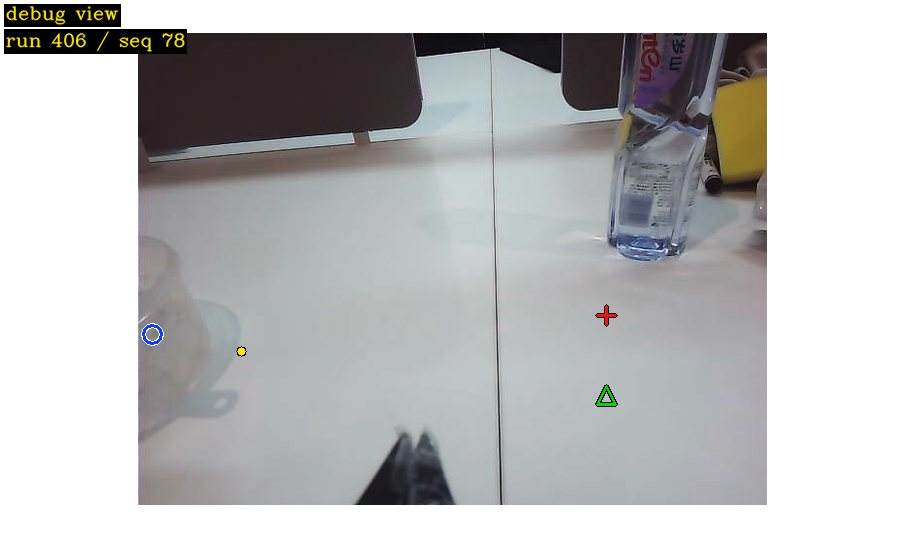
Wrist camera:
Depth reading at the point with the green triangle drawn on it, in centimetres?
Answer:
26
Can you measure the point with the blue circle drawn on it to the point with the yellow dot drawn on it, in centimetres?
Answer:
6
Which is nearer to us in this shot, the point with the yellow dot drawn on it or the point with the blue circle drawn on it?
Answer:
point with the blue circle drawn on it
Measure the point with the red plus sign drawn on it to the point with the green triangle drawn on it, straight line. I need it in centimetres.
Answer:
7
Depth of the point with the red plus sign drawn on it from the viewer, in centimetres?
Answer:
32
